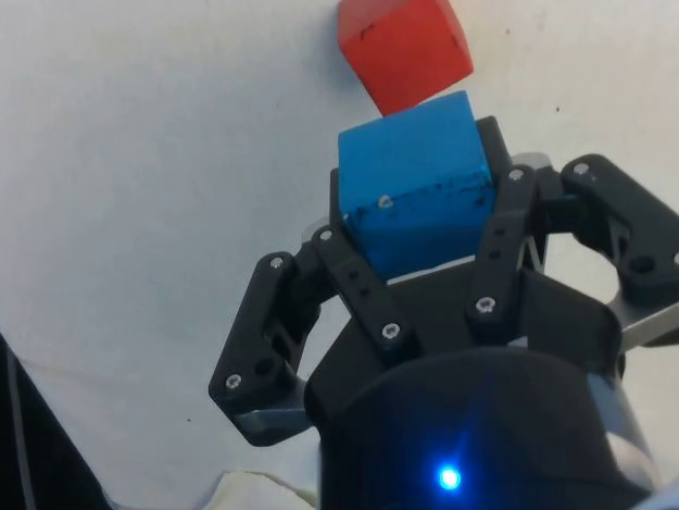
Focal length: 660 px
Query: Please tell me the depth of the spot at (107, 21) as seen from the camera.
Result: That's 363 millimeters.
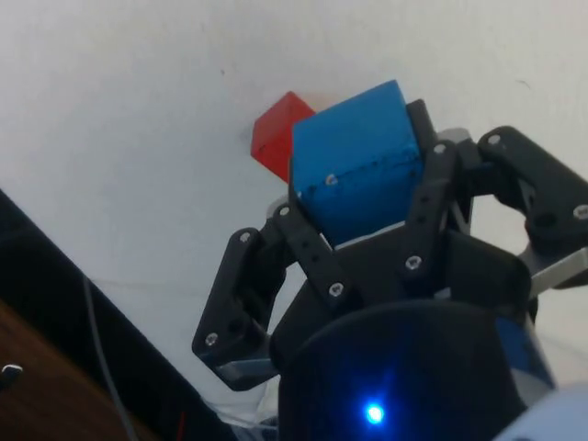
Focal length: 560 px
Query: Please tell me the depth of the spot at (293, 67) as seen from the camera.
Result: That's 481 millimeters.
